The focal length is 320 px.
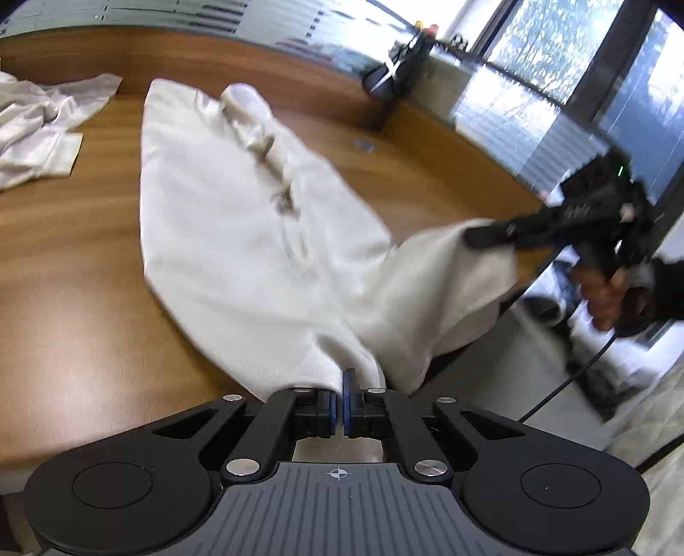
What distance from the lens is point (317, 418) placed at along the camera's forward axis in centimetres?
9.5

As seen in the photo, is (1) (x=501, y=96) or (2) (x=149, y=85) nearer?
(2) (x=149, y=85)

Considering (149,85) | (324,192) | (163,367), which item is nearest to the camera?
(163,367)

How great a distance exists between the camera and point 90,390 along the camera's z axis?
0.123m

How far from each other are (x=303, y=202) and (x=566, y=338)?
2.391 ft

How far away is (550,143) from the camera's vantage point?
0.533 m

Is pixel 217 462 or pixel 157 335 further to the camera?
pixel 157 335

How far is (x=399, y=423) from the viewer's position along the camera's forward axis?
7.9cm

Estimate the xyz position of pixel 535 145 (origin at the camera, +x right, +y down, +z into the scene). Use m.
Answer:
(0.431, -0.332, 0.560)

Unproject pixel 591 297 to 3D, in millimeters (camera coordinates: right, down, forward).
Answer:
(243, 3, 243)

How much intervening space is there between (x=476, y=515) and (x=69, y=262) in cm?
25.3

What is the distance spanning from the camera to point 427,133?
0.735 metres

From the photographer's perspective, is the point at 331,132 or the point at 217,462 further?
the point at 331,132

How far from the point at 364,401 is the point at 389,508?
0.185ft

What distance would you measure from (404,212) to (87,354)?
0.437m

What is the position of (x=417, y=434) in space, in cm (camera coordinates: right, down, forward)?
(1.9, 3.4, 7.2)

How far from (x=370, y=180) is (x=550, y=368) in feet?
1.892

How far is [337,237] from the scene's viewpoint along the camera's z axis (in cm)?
29.1

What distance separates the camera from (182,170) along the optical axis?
26.8 centimetres

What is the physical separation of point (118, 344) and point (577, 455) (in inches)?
8.22

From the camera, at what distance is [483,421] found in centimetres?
8.0

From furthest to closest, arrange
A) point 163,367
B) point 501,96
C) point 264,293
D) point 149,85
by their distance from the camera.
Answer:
point 501,96, point 149,85, point 264,293, point 163,367

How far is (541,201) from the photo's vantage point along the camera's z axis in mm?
571
